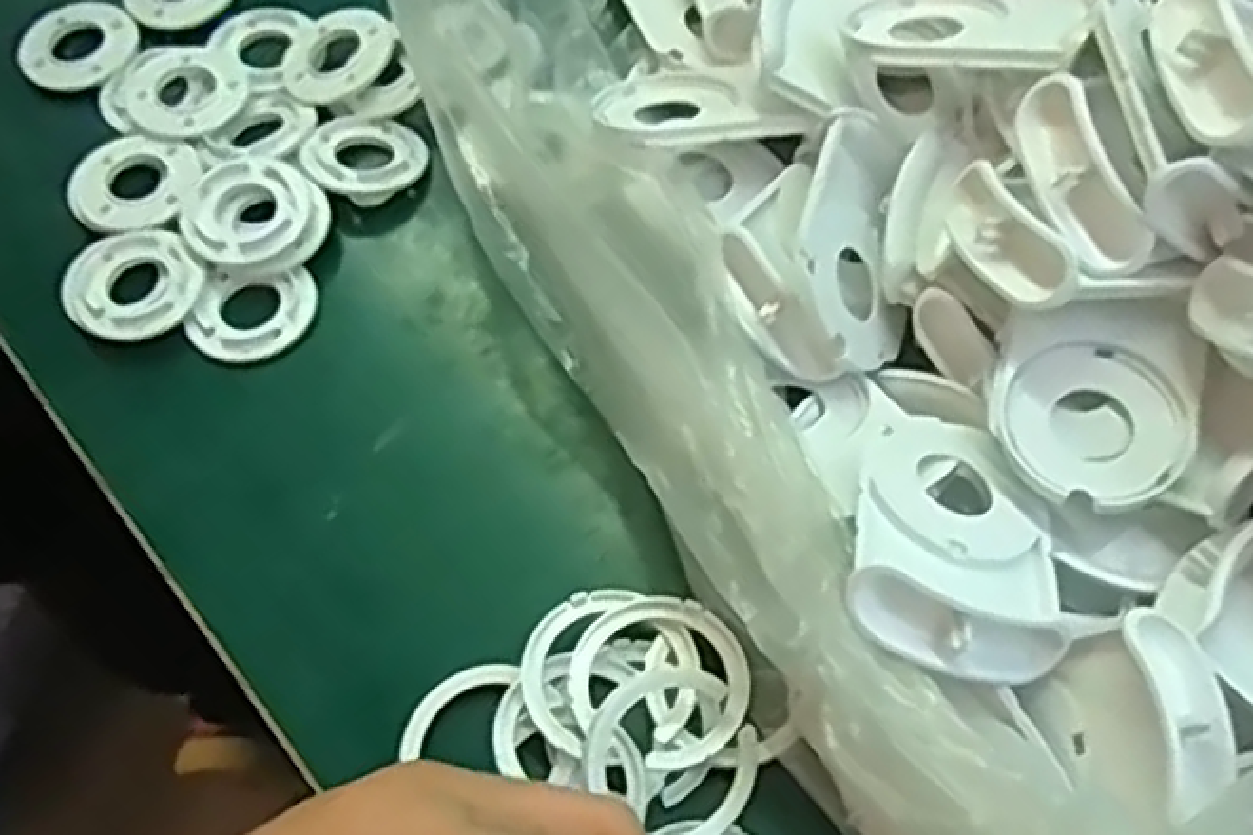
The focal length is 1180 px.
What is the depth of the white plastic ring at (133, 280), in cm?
40.3
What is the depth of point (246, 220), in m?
0.40
